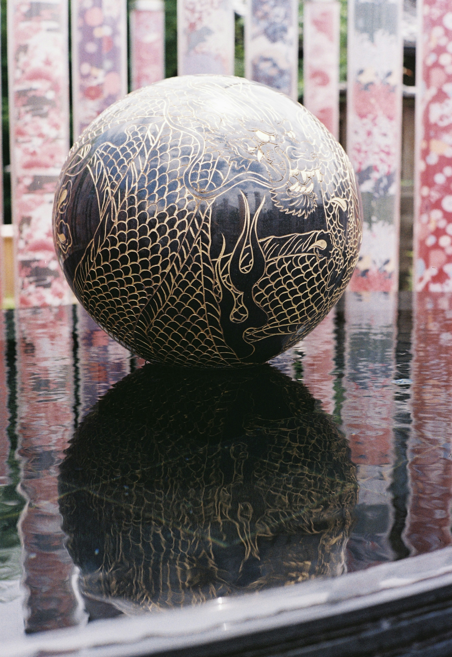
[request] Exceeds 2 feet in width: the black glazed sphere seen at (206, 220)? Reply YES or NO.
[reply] NO
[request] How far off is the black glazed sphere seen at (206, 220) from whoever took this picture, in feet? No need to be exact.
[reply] 5
